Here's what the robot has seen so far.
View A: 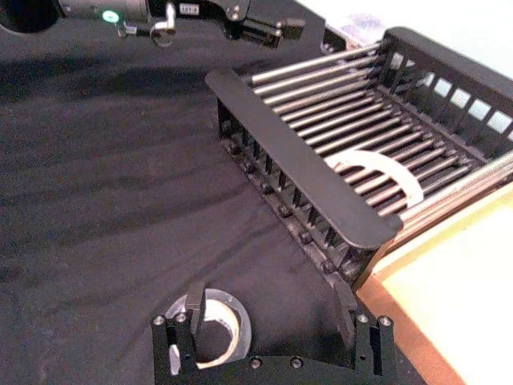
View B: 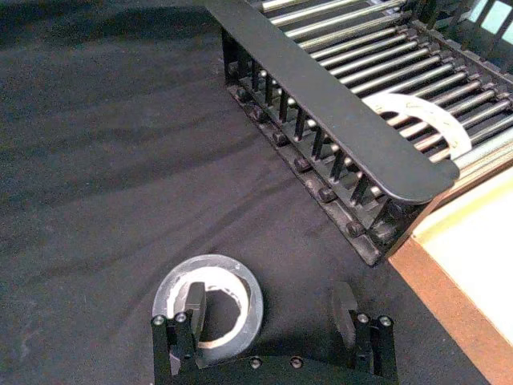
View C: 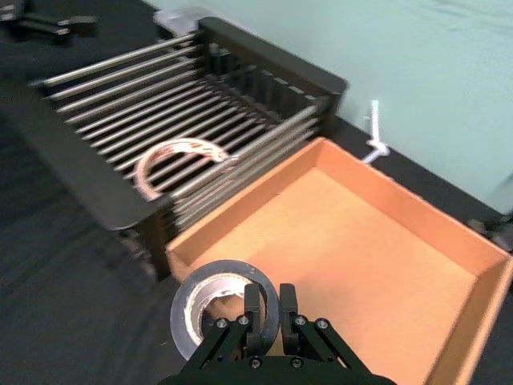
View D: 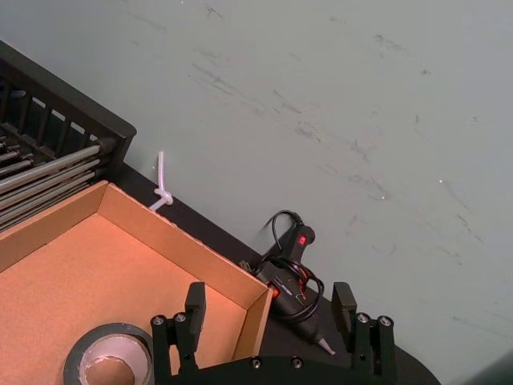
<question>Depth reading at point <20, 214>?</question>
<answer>234 millimeters</answer>
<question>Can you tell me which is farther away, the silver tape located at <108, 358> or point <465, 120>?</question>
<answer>point <465, 120></answer>
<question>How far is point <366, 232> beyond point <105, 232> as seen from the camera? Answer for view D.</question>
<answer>80 millimeters</answer>
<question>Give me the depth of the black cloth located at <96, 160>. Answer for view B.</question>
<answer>263 millimeters</answer>
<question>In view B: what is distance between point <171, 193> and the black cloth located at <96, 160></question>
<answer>77 millimeters</answer>
